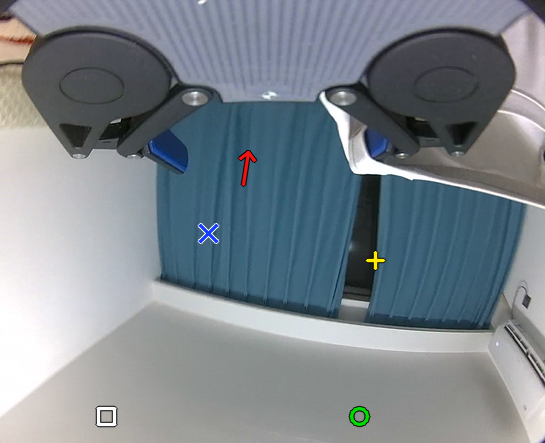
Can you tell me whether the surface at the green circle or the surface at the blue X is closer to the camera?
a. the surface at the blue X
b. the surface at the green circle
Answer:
b. the surface at the green circle
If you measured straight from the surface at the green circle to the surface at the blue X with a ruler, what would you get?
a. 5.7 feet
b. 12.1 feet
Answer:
a. 5.7 feet
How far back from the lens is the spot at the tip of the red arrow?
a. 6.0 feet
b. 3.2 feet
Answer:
a. 6.0 feet
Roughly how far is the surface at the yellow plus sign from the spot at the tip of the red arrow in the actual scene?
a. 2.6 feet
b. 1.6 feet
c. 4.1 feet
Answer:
c. 4.1 feet
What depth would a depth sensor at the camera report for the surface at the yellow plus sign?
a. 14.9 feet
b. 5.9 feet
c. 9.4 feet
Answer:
b. 5.9 feet
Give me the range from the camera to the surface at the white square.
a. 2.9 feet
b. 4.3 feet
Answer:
a. 2.9 feet
